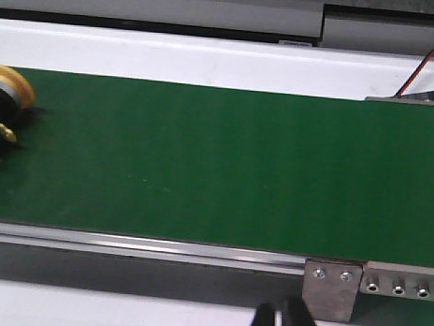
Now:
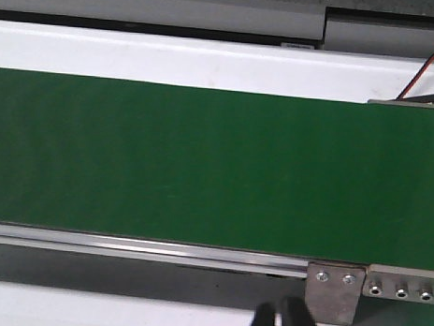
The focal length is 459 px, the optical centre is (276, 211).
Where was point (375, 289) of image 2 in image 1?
[372, 286]
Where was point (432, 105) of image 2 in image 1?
[430, 102]
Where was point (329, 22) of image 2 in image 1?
[327, 19]
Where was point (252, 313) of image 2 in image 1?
[251, 312]
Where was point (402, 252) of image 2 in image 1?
[400, 249]
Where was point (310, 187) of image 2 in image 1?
[307, 185]
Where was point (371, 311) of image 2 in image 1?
[369, 308]
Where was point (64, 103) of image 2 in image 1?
[61, 101]
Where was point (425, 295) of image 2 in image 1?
[422, 292]
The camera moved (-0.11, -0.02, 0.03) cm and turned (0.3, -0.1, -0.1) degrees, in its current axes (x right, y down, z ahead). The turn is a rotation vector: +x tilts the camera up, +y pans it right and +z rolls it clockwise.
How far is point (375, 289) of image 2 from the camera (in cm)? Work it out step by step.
Match in image 1: (372, 286)
Lens distortion: small
With the camera's turn undone = (372, 286) rotated by (-0.3, 0.1, 0.1) degrees = (373, 289)
Disparity in x = 373 - 375 = -2 px, too small to triangulate
Estimated depth ≈ 27.0 cm
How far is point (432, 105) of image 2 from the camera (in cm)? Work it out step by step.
Match in image 1: (430, 102)
Lens distortion: small
With the camera's turn undone = (430, 102) rotated by (-0.3, 0.1, 0.1) degrees = (431, 105)
Disparity in x = 431 - 432 = -1 px, too small to triangulate
Estimated depth ≈ 35.8 cm
